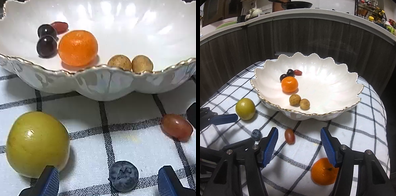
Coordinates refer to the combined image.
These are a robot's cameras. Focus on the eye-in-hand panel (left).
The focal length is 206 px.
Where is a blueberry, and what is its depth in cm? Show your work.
Pixel: (123, 176)
Edge pixels: (108, 176), (139, 176)
Size in the image = 139 - 108 = 31 px
Real size ≈ 2.1 cm
Depth = focal length * real size / size in the image = 206 * 2.1 / 31 = 14.0 cm
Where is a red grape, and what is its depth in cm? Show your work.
Pixel: (176, 127)
Edge pixels: (162, 117), (190, 137)
Size in the image = sqrt((190 - 162)^2 + (137 - 117)^2) = 34 px
Real size ≈ 3.0 cm
Depth = focal length * real size / size in the image = 206 * 3.0 / 34 = 18.2 cm
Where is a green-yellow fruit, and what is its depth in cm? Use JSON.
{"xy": [38, 144], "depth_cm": 12.3}
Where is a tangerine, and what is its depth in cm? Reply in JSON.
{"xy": [78, 52], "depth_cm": 20.8}
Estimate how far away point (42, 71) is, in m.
0.137
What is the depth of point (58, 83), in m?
0.151
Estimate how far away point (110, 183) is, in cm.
14.7
